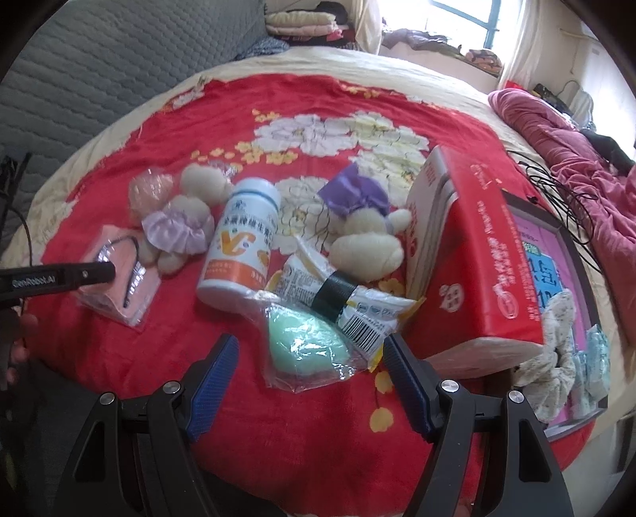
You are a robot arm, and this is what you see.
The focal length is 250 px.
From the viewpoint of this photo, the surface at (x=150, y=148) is 31.0 centimeters away.
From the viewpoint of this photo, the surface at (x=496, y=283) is 10.7 centimeters away.
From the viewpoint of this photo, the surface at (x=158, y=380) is 14.3 centimeters away.
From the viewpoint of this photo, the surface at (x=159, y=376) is 14.5 centimeters away.
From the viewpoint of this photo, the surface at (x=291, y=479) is 11.6 centimeters away.
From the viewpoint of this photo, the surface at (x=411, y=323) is 16.1 centimeters away.
